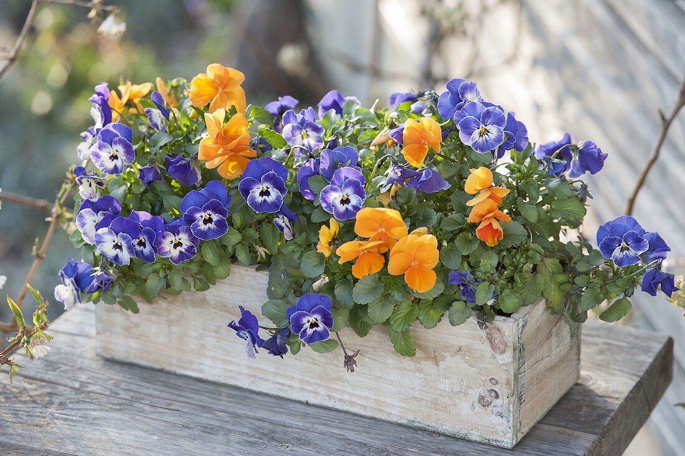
Estimate the blue viola flower at pixel (264, 184)'s real width, not how big it looks in the image. Give it in mm. Roughly is fine. Reply in plain English.

Around 37 mm, I'd say.

Is the width of the yellow-orange viola flower at pixel (226, 144) above 20 mm? (yes/no)

Yes.

Give me the longest visible dimension of the wooden planter box at pixel (383, 377). Give it in mm. Roughly is fine. Reply in plain English.

close to 402 mm

